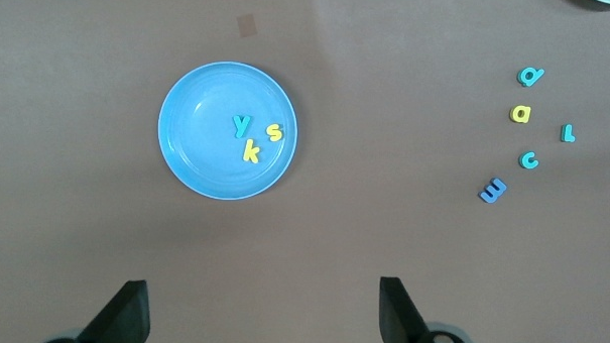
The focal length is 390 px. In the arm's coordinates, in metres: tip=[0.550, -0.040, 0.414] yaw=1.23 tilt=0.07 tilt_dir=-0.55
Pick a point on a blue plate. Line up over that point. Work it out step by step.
Blue plate: pixel (203, 143)
Where the gripper would land: (287, 139)
Gap right in the picture ≈ -0.124 m
Gap up in the picture ≈ -0.006 m
Picture right, in the arm's axes = (cos(yaw), sin(yaw)) = (cos(1.23), sin(1.23)) = (0.334, 0.942)
Picture up, in the arm's axes = (-sin(yaw), cos(yaw)) = (-0.942, 0.334)
Move = gap right × picture right + gap up × picture up = -0.124 × (0.334, 0.942) + (-0.006) × (-0.942, 0.334) = (-0.036, -0.119) m
New position = tip + move = (0.550, -0.040) + (-0.036, -0.119) = (0.514, -0.159) m
Distance to move = √((-0.036)² + (-0.119)²) = 0.124 m
Already lined up (within 0.02 m)? 0.124 ≥ 0.02, so no
